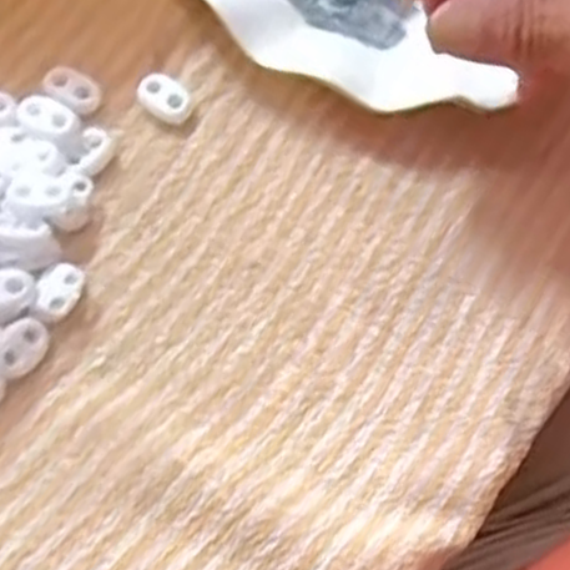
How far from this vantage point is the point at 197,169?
1.250 feet

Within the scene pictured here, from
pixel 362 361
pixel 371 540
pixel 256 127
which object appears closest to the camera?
pixel 371 540

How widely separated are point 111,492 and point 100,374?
42mm

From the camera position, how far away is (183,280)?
0.363 meters

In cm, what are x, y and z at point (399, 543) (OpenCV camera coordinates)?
(3.8, 8.5, 32.0)

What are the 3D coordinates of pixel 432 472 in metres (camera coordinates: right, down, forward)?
(0.051, 0.064, 0.334)

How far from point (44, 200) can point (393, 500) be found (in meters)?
0.158

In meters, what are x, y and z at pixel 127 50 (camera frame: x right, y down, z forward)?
(-0.060, -0.089, 0.402)

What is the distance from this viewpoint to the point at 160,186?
378mm

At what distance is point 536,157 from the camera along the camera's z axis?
374 millimetres

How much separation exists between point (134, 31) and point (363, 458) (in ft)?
0.625

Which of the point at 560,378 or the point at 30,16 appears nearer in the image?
the point at 560,378

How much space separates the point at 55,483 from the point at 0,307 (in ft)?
0.204

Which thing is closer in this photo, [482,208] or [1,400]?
[1,400]

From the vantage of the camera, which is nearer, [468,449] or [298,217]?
[468,449]

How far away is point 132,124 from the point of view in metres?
0.391

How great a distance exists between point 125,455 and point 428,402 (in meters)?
0.107

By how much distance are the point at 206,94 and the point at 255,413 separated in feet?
0.420

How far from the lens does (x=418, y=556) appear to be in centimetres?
31.8

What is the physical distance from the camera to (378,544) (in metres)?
0.318

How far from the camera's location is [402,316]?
0.360 metres

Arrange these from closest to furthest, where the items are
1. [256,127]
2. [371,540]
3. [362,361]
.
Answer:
1. [371,540]
2. [362,361]
3. [256,127]

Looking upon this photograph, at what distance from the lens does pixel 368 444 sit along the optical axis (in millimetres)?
341
